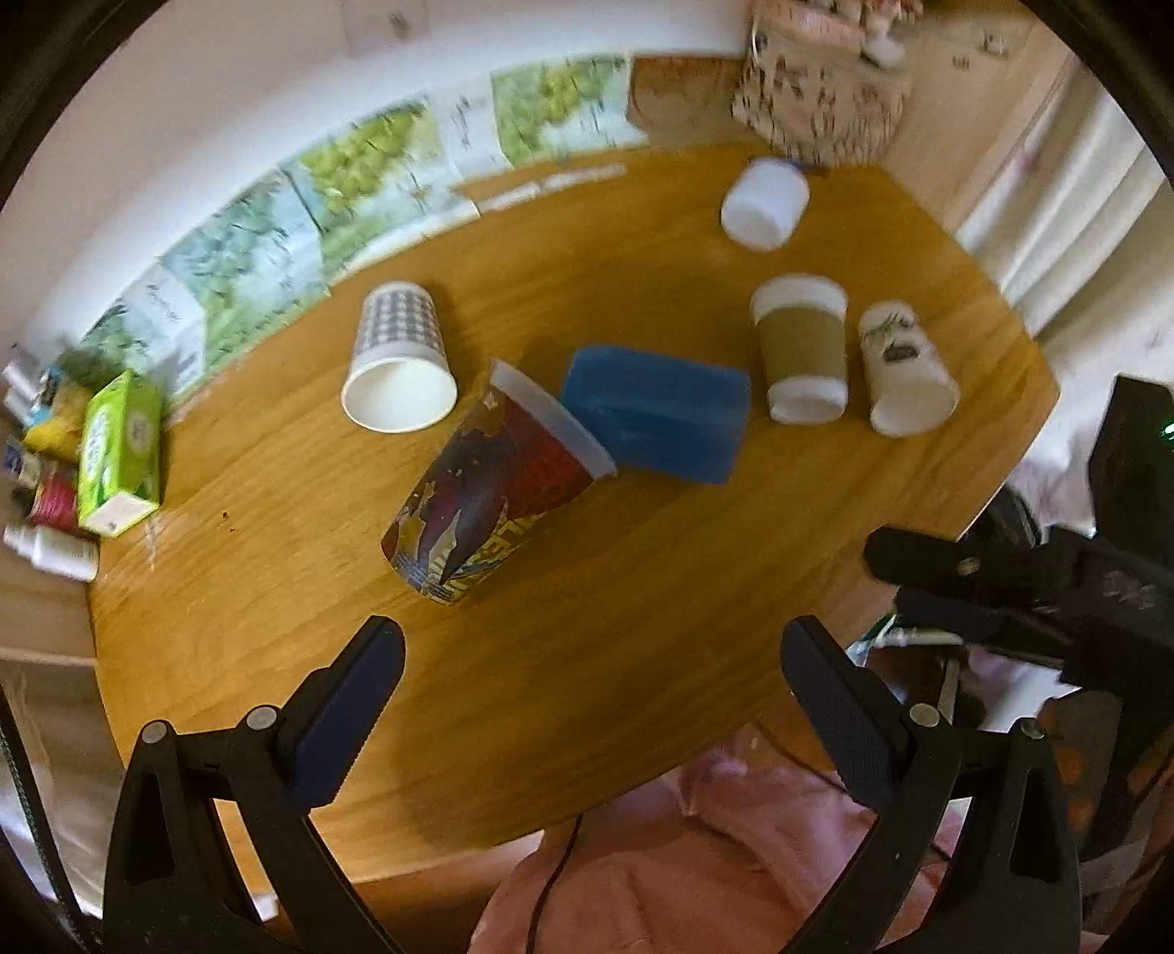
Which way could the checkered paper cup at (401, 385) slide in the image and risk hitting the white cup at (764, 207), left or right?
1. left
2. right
2
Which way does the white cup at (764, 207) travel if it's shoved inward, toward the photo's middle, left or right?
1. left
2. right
1
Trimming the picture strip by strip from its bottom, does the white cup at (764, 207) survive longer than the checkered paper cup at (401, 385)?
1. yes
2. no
1
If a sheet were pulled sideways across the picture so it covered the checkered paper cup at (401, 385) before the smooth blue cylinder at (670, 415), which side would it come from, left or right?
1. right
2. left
2
